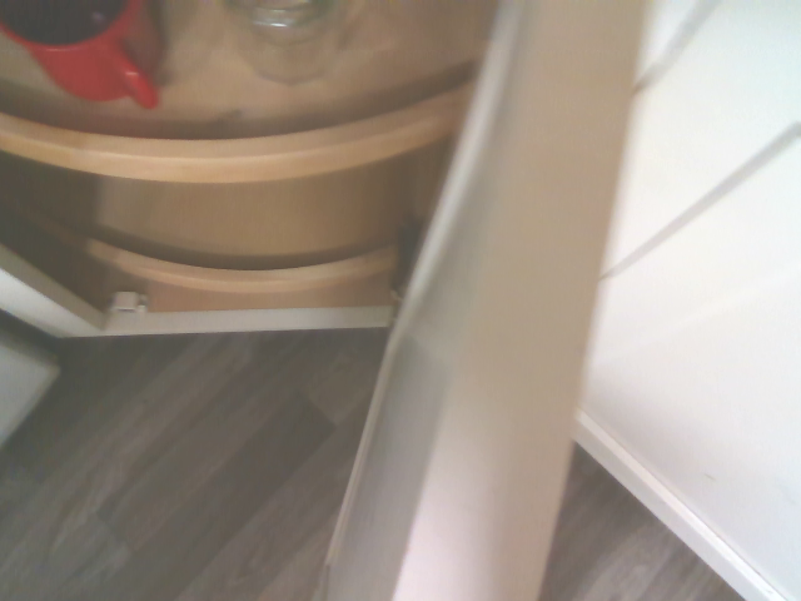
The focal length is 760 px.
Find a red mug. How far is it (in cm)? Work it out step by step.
Pixel: (104, 65)
Edge pixels: (31, 54), (159, 54)
Span in the image = 159 - 31 = 128 px
True span ≈ 7.8 cm
Distance from the camera = focal length · true span / span in the image = 760 · 7.8 / 128 = 46.3 cm
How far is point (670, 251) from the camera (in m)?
0.437
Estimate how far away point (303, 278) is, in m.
0.767
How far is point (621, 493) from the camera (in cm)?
90.8
